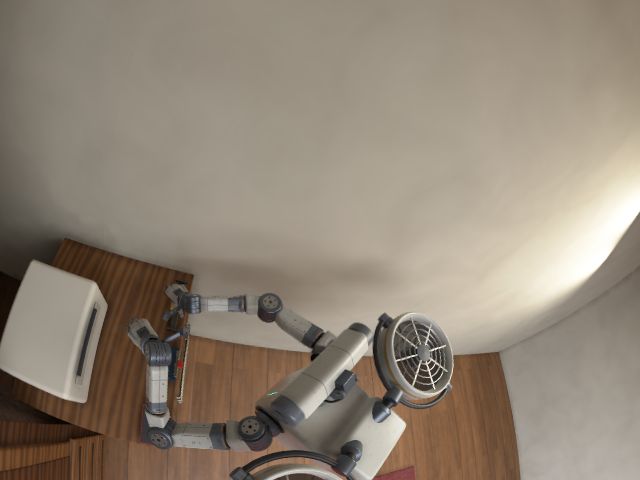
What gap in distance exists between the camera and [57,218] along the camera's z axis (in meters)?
0.786

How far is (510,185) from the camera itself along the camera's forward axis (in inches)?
30.94

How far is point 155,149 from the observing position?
2.076ft

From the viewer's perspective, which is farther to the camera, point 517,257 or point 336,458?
point 517,257

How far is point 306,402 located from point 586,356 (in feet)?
12.774

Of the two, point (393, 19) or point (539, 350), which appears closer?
point (393, 19)

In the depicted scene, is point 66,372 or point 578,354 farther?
point 578,354

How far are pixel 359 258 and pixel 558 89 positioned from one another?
0.939 metres

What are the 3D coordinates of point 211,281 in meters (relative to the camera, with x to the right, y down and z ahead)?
(-0.499, 0.191, 1.188)

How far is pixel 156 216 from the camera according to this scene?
0.837 meters

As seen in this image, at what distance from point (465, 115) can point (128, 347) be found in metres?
1.353

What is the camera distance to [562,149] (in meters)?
0.645

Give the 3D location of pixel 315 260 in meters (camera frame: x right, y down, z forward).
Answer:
(-0.018, 0.081, 1.082)

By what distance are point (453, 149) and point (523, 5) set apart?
1.495ft

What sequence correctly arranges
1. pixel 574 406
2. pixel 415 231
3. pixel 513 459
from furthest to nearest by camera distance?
pixel 513 459, pixel 574 406, pixel 415 231

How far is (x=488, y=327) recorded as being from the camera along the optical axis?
2.116m

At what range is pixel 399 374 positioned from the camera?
673 mm

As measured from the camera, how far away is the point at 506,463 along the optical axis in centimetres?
215.4

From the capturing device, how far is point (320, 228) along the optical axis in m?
0.931

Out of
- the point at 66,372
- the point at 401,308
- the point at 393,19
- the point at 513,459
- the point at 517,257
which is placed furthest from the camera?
the point at 513,459

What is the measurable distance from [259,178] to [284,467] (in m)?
0.724

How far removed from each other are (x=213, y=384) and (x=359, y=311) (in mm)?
1177

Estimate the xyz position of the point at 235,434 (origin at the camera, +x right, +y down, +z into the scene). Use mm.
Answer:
(-214, 493, 552)
